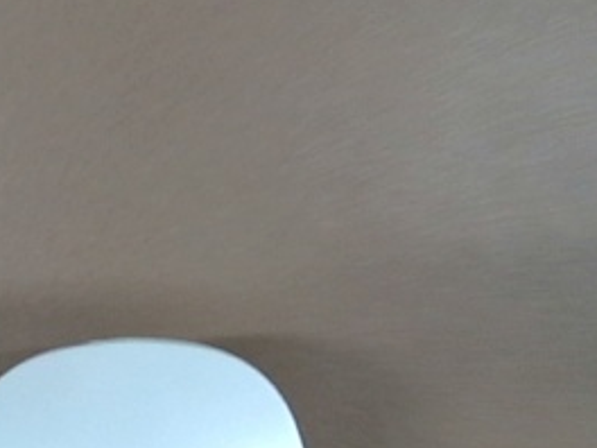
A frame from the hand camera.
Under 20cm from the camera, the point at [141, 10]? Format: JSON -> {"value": true}
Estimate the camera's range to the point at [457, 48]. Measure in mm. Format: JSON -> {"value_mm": 163}
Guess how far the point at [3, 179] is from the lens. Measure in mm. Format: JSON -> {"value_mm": 156}
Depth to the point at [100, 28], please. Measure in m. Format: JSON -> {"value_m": 0.158}
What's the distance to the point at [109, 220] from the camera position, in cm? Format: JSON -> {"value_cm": 15.8}
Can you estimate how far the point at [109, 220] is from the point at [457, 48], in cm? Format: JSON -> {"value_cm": 7.0}
